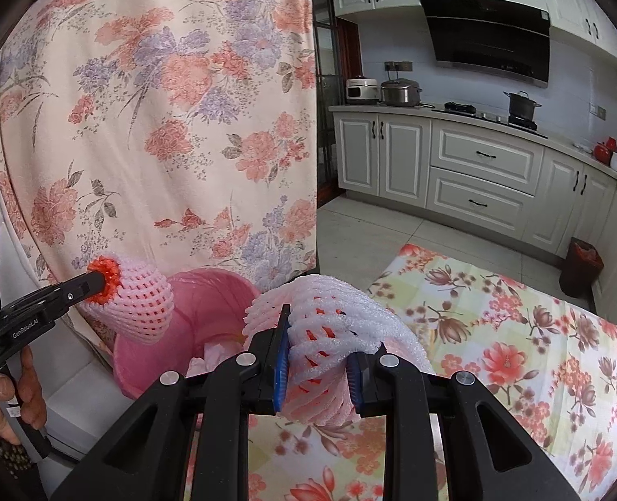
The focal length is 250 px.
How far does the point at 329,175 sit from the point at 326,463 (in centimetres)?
222.2

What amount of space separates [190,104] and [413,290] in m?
0.498

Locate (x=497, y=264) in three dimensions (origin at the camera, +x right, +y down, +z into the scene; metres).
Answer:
(1.159, 0.086, 1.215)

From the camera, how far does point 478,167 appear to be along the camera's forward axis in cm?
120.2

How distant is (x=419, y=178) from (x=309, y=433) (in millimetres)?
1660

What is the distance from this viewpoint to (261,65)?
41.1 cm

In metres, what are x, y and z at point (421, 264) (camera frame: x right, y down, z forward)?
(0.210, 0.026, 0.435)

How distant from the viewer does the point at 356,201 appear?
2.039 m

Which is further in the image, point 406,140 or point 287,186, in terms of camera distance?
point 406,140

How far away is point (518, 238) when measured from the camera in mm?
1195

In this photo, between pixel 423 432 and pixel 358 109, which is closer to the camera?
pixel 423 432

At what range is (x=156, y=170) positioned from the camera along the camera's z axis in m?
0.357

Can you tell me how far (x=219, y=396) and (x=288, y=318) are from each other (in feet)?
0.159

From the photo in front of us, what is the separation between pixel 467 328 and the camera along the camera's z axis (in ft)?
1.006

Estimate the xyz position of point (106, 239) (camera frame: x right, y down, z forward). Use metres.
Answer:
(-0.341, -0.018, 0.320)

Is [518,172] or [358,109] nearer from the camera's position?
[518,172]

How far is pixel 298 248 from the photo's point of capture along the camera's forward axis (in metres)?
0.704

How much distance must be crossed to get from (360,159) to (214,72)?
1.563 metres

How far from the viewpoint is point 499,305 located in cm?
32.3

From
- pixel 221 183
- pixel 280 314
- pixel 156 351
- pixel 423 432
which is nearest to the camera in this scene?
pixel 423 432

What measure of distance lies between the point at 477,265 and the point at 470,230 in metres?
0.328

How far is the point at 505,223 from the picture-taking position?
1.224 metres

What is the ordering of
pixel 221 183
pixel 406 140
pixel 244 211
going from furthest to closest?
pixel 406 140
pixel 244 211
pixel 221 183
